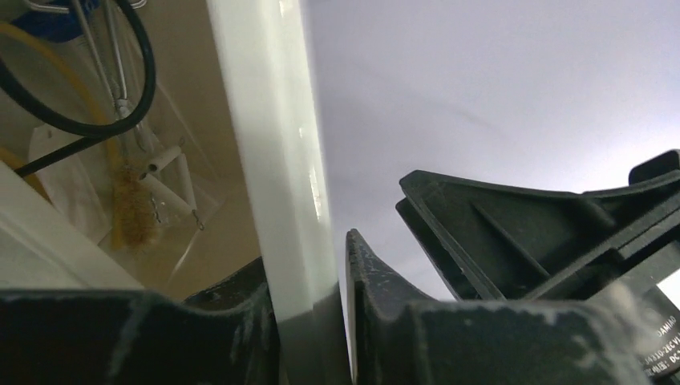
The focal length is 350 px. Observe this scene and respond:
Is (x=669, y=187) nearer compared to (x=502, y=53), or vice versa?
(x=669, y=187)

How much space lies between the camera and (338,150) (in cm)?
54.2

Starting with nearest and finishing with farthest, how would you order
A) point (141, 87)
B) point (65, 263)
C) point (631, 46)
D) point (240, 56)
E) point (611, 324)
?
point (611, 324), point (240, 56), point (65, 263), point (141, 87), point (631, 46)

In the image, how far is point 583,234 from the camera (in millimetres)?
156

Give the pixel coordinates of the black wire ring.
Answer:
(81,120)

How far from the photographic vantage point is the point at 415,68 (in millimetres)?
511

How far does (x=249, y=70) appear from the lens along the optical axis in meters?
0.066

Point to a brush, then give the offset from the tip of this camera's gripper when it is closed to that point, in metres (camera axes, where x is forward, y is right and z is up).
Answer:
(129,208), offset (0.154, -0.179, 0.005)

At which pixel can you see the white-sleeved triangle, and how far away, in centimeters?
(163, 160), 28.6 centimeters

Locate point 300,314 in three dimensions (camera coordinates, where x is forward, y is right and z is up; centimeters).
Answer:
(8.3, -0.9, -2.9)

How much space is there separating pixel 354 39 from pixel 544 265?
18.69 inches

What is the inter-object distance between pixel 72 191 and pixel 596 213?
331 mm

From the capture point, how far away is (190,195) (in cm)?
31.0

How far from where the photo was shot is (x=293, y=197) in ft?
0.244

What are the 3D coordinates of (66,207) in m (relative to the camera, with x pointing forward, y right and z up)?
(0.246, -0.195, -0.009)

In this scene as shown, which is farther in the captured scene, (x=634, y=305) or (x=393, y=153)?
(x=393, y=153)

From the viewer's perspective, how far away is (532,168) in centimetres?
45.9

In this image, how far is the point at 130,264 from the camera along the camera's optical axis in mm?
310

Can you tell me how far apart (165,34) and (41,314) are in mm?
296

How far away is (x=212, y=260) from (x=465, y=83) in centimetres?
40.6
